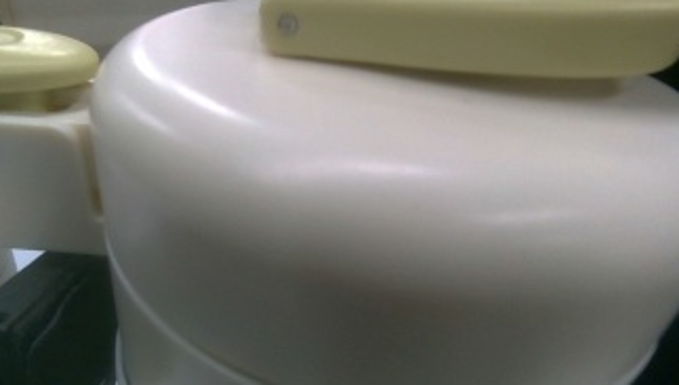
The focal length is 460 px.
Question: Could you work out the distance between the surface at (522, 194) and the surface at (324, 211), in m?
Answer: The surface at (522, 194) and the surface at (324, 211) are 0.017 m apart.

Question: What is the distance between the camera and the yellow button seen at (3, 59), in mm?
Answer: Looking through the camera, the yellow button seen at (3, 59) is about 47 mm away.

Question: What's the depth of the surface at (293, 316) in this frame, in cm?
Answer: The z-distance from the camera to the surface at (293, 316) is 3.9 cm.

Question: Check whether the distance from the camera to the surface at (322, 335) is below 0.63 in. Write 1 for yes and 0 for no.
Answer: 0

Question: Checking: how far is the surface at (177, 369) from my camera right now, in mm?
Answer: The range from the camera to the surface at (177, 369) is 48 mm.

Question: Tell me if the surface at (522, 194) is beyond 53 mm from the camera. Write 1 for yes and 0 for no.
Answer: 0

